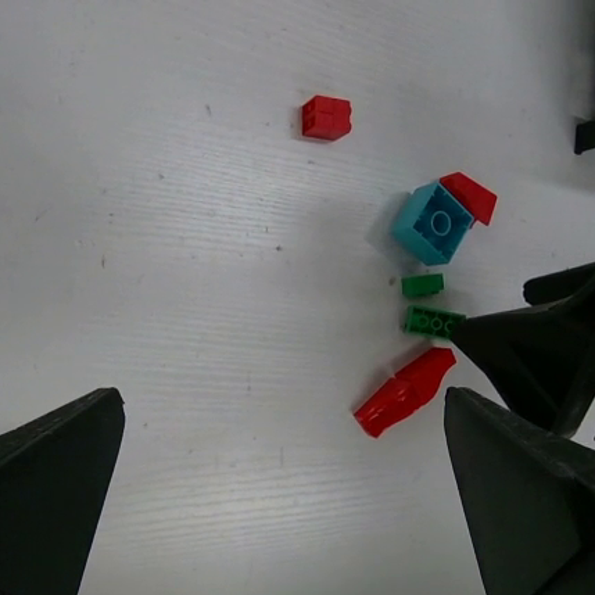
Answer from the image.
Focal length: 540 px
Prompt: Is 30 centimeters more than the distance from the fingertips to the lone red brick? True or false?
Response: true

